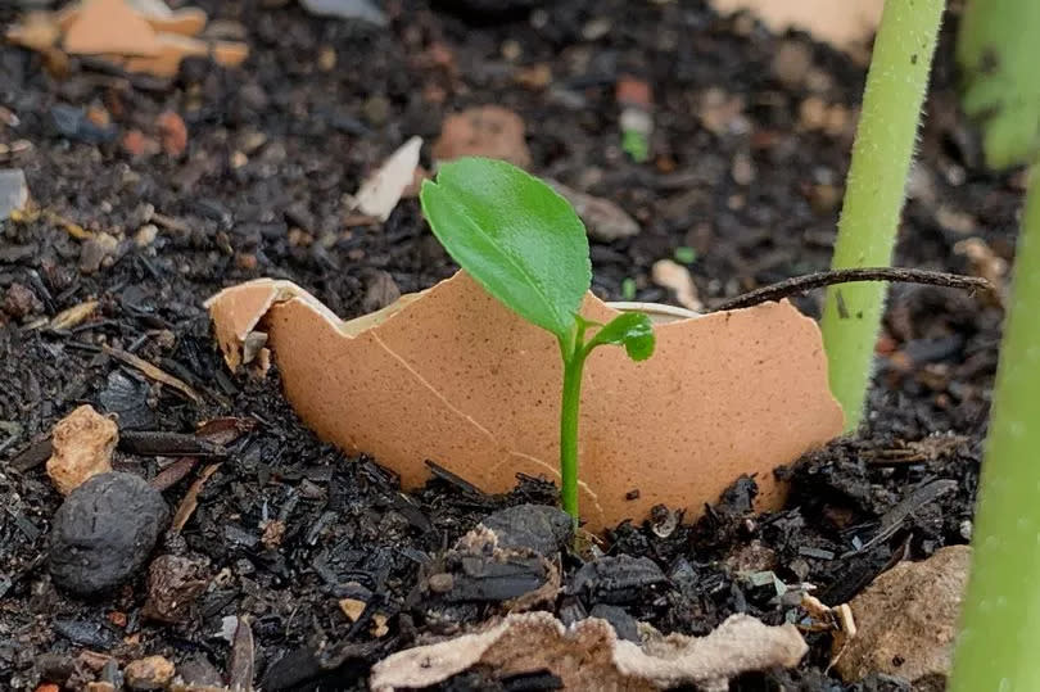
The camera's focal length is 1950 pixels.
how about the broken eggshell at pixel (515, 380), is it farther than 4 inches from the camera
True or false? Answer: true
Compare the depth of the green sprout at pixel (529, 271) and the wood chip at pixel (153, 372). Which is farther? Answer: the wood chip
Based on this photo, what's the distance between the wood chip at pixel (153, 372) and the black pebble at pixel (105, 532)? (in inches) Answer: 0.8 inches
